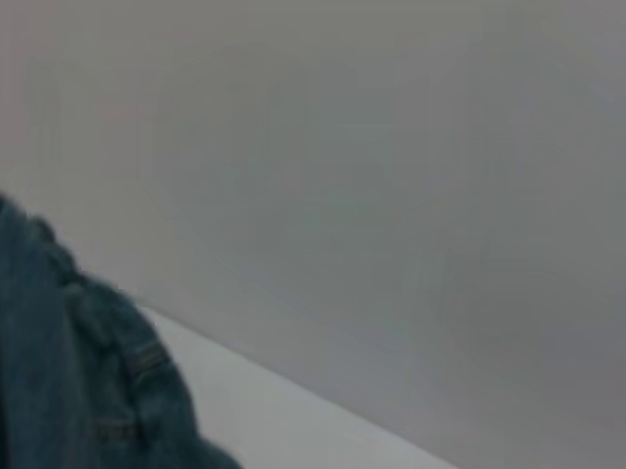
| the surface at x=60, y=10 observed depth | 20.7 inches |
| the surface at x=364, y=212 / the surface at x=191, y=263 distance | 6.8 inches |
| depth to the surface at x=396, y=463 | 15.7 inches |
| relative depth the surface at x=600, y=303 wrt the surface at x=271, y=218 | -4.9 inches |
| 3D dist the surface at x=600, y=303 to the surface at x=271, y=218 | 8.1 inches |
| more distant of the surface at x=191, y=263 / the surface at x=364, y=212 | the surface at x=191, y=263 |
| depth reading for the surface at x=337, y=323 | 17.2 inches |
